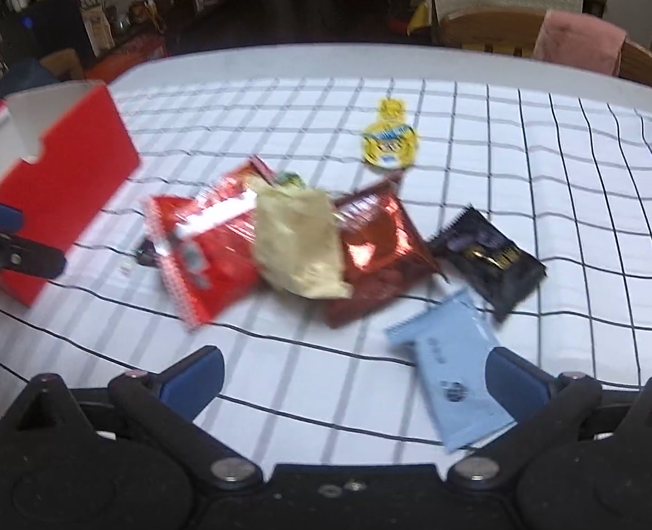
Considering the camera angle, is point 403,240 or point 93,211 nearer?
point 403,240

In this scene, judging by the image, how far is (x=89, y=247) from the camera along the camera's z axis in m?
0.344

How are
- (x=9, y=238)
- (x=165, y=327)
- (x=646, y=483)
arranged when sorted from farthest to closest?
(x=165, y=327) → (x=9, y=238) → (x=646, y=483)

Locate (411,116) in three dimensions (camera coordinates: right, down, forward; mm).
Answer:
(87, -153, 400)

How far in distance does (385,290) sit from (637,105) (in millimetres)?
432

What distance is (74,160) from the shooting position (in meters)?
0.326

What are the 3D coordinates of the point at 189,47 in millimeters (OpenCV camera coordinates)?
(-1047, -1600, 2658)

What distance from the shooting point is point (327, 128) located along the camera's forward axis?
403mm

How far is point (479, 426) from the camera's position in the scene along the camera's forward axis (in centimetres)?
20.0

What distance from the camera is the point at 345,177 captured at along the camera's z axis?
13.77 inches

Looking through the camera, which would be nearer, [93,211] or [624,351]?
[624,351]

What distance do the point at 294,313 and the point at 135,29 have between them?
2898 mm

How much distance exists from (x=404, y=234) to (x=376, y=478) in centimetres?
20.5

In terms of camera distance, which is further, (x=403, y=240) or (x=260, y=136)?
(x=260, y=136)

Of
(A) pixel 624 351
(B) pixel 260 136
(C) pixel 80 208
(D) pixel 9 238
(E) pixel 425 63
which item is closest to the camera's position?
(D) pixel 9 238

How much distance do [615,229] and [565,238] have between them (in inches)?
2.09

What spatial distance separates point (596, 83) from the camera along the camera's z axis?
1.378 feet

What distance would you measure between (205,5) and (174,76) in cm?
311.2

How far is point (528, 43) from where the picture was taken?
582 mm

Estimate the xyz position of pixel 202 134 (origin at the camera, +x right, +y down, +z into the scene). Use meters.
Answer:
(-0.139, -0.145, 0.433)

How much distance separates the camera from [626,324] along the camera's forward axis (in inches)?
8.76

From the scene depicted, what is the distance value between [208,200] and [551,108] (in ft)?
1.211

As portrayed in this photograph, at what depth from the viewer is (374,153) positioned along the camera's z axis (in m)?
0.353
